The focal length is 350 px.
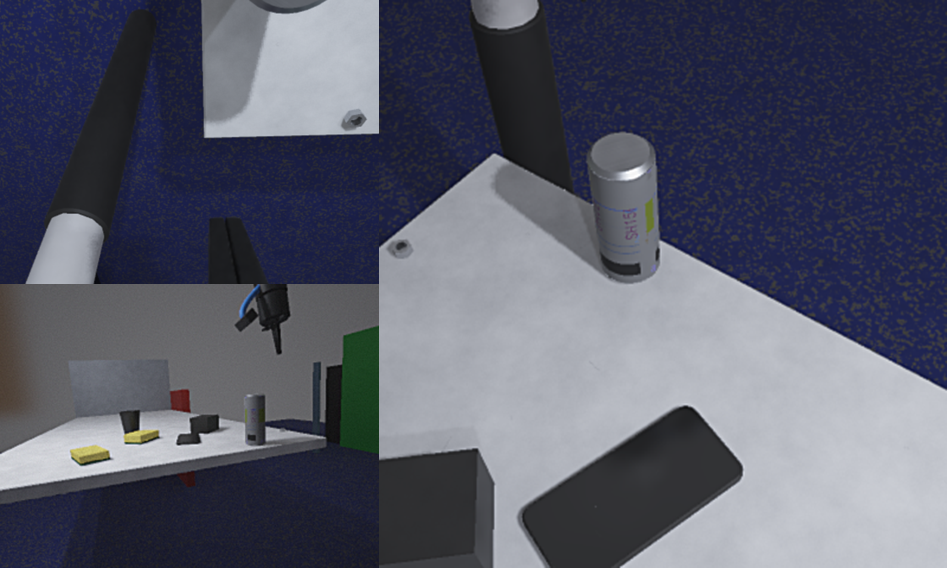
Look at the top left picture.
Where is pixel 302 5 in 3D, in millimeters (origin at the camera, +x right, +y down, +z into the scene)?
(49, -60, 156)

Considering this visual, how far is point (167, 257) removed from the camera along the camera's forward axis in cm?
183.6

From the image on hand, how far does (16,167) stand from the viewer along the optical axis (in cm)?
142.7

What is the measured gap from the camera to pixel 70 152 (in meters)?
1.37

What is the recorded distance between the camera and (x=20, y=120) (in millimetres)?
1264

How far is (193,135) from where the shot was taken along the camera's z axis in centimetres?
130.1

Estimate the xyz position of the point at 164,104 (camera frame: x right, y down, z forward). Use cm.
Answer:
(-8.9, -13.2, 121.2)

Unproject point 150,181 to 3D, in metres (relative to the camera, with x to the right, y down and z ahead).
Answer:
(-0.169, 0.168, 1.464)

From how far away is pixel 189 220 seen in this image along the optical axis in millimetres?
1632

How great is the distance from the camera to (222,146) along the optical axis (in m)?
1.33

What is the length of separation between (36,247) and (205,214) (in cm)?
96.5

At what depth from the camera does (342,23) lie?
0.30 meters

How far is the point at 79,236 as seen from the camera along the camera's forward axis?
416mm
